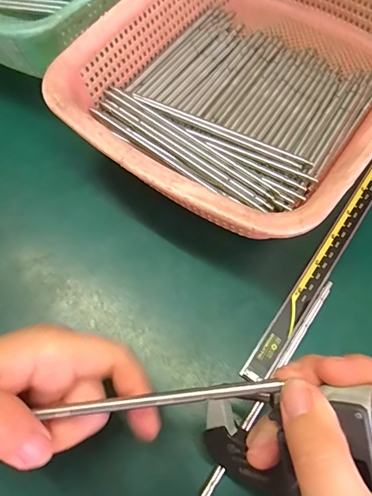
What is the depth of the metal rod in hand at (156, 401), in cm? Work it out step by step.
Edge pixels: (36, 416), (280, 390)
Physical span ≈ 11.1 cm
Span in the image = √((280 − 36)² + (416 − 390)²) = 245 px
Focal length ≈ 400 px
Distance from the camera = focal length × physical span / span in the image = 400 × 11.1 / 245 = 18.1 cm
